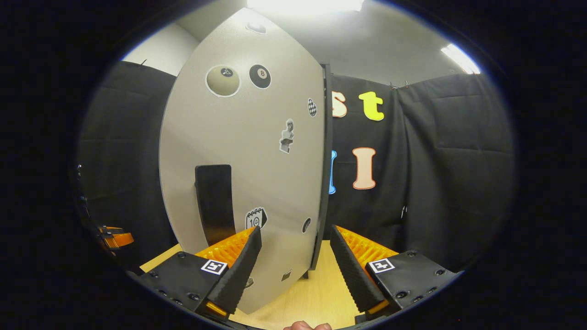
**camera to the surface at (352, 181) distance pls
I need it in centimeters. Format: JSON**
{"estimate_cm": 87.0}

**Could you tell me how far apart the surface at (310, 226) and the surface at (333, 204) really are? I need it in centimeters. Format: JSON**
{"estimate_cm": 55.9}

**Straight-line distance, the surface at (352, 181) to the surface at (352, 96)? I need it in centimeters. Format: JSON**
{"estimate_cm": 71.5}

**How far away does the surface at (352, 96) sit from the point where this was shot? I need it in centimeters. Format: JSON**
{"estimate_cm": 91.7}

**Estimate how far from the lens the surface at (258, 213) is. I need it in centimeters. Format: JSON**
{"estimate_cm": 19.3}

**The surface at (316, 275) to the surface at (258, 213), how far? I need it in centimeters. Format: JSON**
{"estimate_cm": 56.7}

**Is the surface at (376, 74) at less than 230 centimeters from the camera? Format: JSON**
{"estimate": true}

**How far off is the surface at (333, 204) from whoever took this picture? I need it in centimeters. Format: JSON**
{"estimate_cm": 86.2}

